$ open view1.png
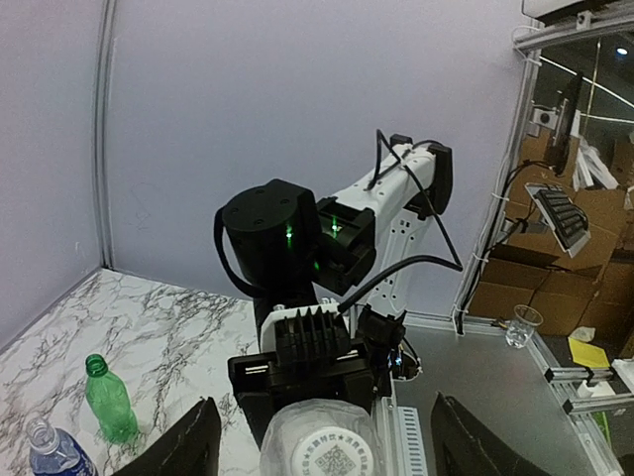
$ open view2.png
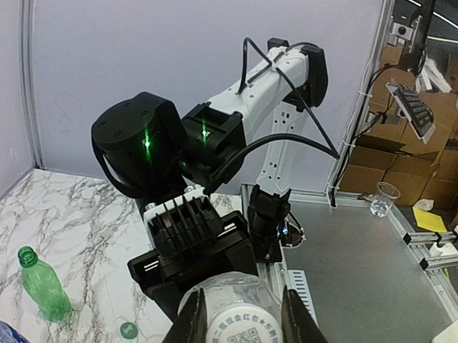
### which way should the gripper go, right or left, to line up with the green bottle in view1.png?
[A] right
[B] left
[B]

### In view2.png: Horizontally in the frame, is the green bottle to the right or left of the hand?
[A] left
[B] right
[A]

